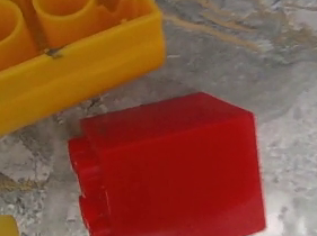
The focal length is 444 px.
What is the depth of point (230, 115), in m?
0.108
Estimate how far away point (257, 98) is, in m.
0.143
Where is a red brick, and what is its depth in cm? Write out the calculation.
Location: (170, 184)
Edges: (80, 204), (260, 162)
Size in the image = sqrt((260 - 80)^2 + (204 - 162)^2) = 185 px
True size ≈ 4.6 cm
Distance from the camera = focal length * true size / size in the image = 444 * 4.6 / 185 = 11.0 cm
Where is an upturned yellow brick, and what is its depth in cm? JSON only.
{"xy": [30, 41], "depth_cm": 9.6}
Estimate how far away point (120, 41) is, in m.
0.090
